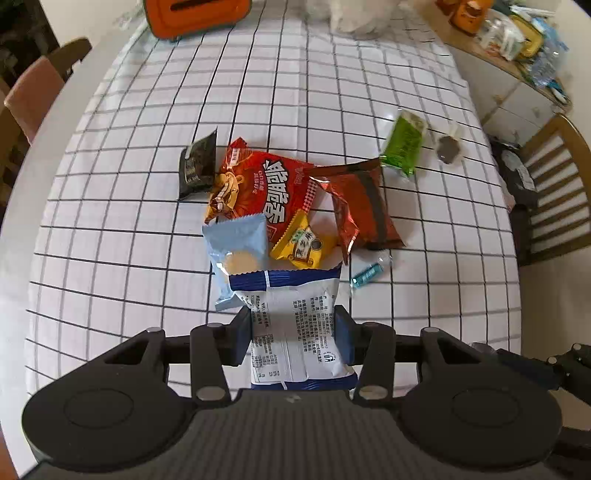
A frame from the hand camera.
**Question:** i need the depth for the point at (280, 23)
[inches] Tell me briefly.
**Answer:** Roughly 15.9 inches.

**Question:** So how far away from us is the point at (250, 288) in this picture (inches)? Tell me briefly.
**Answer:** Close to 5.5 inches.

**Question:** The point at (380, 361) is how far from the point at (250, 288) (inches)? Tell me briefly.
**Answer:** I get 3.3 inches.

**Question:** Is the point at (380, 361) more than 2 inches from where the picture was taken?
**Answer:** Yes.

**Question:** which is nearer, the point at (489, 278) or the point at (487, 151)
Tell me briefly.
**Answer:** I'd say the point at (489, 278).

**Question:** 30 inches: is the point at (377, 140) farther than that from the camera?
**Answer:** No.

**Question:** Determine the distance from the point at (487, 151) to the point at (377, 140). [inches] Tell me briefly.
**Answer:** Looks like 8.5 inches.

